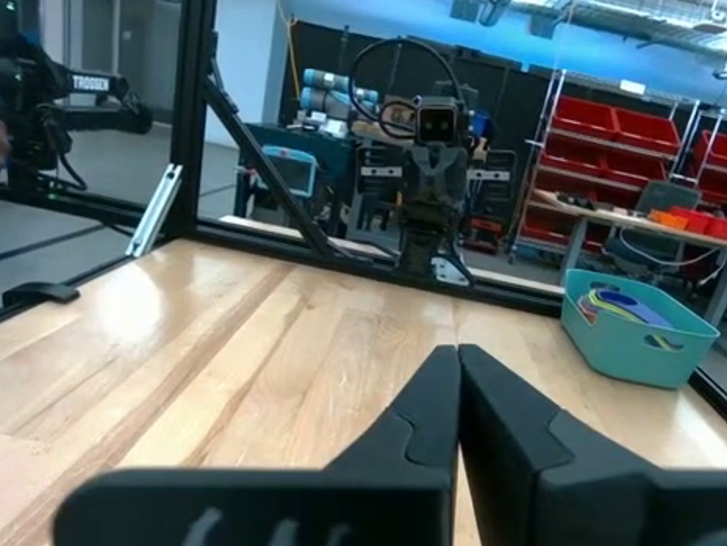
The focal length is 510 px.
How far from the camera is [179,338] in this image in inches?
19.03

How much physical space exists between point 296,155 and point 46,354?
2283 mm

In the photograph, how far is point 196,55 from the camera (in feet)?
2.26

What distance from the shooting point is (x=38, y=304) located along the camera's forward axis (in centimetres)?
50.0

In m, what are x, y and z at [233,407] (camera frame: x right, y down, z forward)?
(-0.099, 0.104, 0.398)

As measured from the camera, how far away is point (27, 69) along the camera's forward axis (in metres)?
0.71

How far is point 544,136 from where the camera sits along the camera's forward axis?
12.475 ft

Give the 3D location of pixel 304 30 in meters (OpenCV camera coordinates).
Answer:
(-0.515, -2.145, 4.547)

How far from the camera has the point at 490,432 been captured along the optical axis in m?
0.07

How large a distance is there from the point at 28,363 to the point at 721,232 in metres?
3.43

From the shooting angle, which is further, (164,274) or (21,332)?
(164,274)

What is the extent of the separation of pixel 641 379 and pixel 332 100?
7.780 feet

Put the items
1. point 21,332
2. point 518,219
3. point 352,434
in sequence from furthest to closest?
point 518,219
point 21,332
point 352,434

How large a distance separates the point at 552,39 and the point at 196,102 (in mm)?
4597

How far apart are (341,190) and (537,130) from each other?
82.15 inches

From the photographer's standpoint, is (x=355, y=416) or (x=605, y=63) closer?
(x=355, y=416)

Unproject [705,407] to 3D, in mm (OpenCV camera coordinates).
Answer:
(386, 152, 535)

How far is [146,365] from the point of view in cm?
43.2

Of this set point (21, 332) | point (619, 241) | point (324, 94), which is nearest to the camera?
point (21, 332)

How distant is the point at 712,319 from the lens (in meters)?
3.24

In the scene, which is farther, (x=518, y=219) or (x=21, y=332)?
(x=518, y=219)

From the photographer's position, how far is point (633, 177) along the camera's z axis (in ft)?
11.95

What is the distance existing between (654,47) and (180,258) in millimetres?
4930
